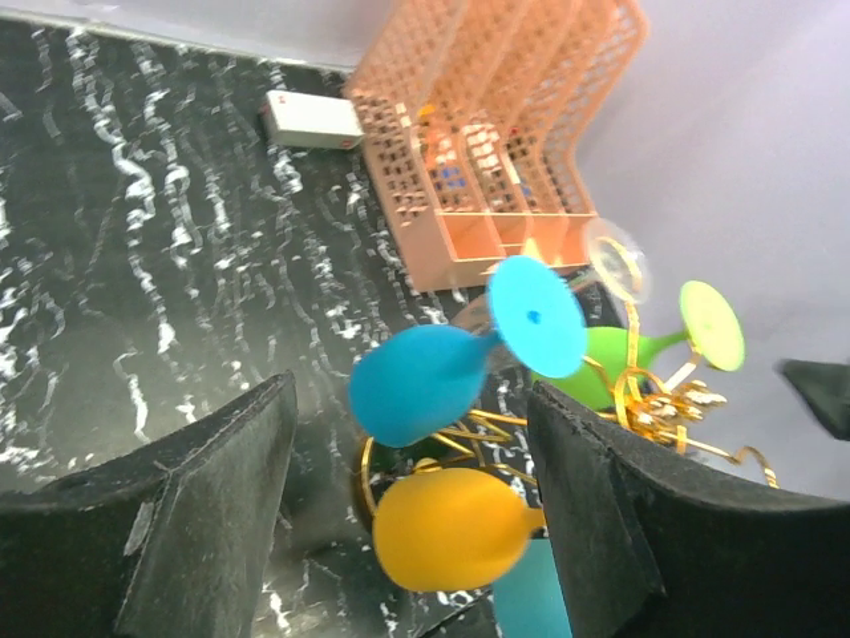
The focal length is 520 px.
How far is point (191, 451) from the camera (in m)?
0.090
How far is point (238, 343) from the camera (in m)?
0.510
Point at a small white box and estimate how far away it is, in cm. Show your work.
Location: (306, 120)
Endpoints: (262, 116), (359, 125)
Size in the image = √((359 − 262)² + (125 − 116)²) = 97 px
Physical size ≈ 12.0 cm
Distance = focal length × physical size ÷ size in the image = 520 × 12.0 ÷ 97 = 64.3 cm
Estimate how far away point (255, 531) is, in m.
0.113
